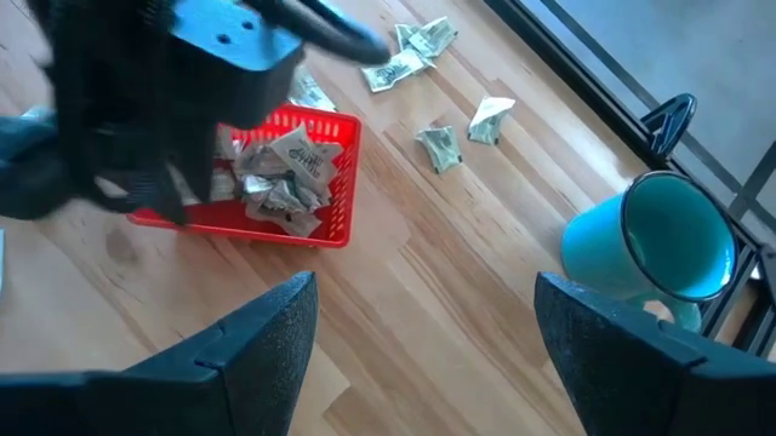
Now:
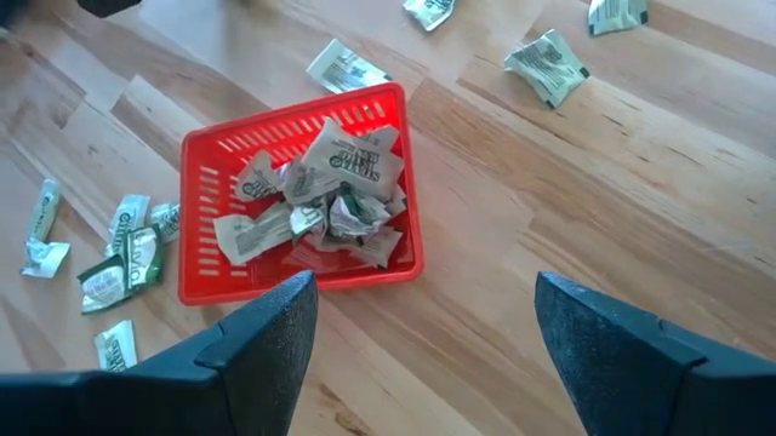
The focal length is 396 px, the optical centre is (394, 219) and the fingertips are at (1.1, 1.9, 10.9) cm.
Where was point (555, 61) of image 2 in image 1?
[446, 145]
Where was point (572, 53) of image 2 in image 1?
[457, 145]
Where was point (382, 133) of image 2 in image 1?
[331, 147]
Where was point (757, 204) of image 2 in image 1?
[524, 261]
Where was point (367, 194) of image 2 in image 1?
[305, 185]
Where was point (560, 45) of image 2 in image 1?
[452, 137]
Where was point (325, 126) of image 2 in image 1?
[299, 127]
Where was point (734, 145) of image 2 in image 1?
[521, 227]
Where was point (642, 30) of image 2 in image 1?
[493, 148]
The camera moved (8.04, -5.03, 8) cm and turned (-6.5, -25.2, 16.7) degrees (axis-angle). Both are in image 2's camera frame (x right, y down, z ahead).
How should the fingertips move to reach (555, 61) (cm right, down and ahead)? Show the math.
In image 1: (446, 145)
Lens distortion: small
Corrected for the turn = (446, 145) rotated by (6.5, 25.2, -16.7) degrees = (612, 38)
Shift in x = 612 - 555 = 57 px
Pixels from centre = 612 - 394 = 218 px
Depth = (focal length * move right - pixels from centre * move ahead) / shift = (396 * 8.04 - 218 * 8) / 57 = (3183.84 - 1744) / 57 = 1439.84 / 57 = 25.3 cm
Right of the camera = (x - centre x) * depth / focal length = (555 - 394) * 25.3 / 396 = 10.3 cm
Down from the camera = (y - centre y) * depth / focal length = (61 - 219) * 25.3 / 396 = -10.1 cm
Offset = (right, down, depth) - fingertips = (10.3, -10.1, 25.3) - (1.1, 1.9, 10.9) = (9.2, -12.0, 14.4) cm
Would the fingertips close on that exact spot? no
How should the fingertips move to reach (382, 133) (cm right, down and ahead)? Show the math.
In image 1: (331, 147)
Lens distortion: small
Corrected for the turn = (331, 147) rotated by (6.5, 25.2, -16.7) degrees = (481, 94)
Shift in x = 481 - 382 = 99 px
Pixels from centre = 481 - 394 = 87 px
Depth = (focal length * move right - pixels from centre * move ahead) / shift = (396 * 8.04 - 87 * 8) / 99 = (3183.84 - 696) / 99 = 2487.84 / 99 = 25.1 cm
Right of the camera = (x - centre x) * depth / focal length = (382 - 394) * 25.1 / 396 = -0.8 cm
Down from the camera = (y - centre y) * depth / focal length = (133 - 219) * 25.1 / 396 = -5.5 cm
Offset = (right, down, depth) - fingertips = (-0.8, -5.5, 25.1) - (1.1, 1.9, 10.9) = (-1.9, -7.4, 14.2) cm
Would the fingertips close on that exact spot? no
